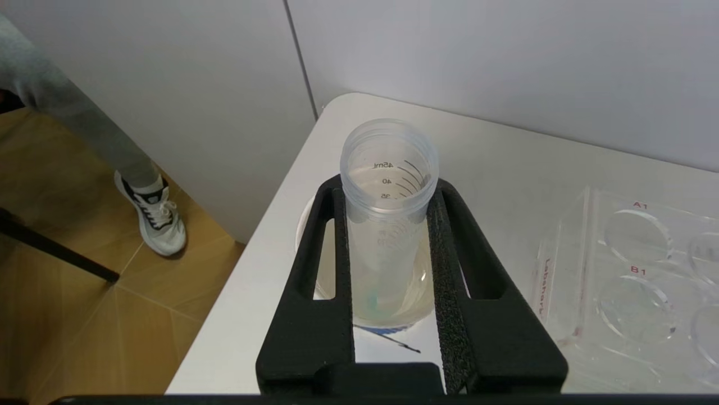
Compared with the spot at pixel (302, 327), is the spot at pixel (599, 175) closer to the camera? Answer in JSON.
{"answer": false}
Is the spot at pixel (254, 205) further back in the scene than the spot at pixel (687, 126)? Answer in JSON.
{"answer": true}
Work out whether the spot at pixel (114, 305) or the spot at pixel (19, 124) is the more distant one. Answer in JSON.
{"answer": "spot at pixel (19, 124)"}
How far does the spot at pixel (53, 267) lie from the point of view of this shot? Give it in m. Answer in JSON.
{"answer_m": 1.137}
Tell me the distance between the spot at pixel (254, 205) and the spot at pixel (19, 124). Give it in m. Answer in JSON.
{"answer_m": 1.390}
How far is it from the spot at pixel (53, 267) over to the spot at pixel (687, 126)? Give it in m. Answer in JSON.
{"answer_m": 1.508}
